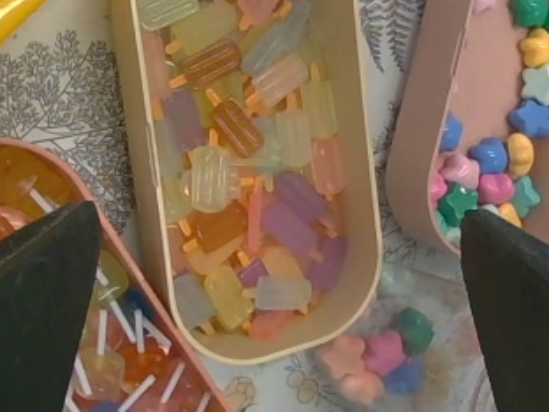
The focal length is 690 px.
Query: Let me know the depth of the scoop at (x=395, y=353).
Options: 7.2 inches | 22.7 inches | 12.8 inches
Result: 12.8 inches
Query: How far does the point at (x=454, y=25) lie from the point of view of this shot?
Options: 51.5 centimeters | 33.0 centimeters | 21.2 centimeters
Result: 33.0 centimeters
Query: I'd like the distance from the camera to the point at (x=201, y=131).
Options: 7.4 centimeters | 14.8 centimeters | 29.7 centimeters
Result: 29.7 centimeters
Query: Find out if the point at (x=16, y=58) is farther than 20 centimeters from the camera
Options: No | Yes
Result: Yes
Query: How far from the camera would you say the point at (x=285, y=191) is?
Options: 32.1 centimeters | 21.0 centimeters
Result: 32.1 centimeters
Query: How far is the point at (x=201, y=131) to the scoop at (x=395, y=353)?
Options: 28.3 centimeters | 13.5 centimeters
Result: 13.5 centimeters
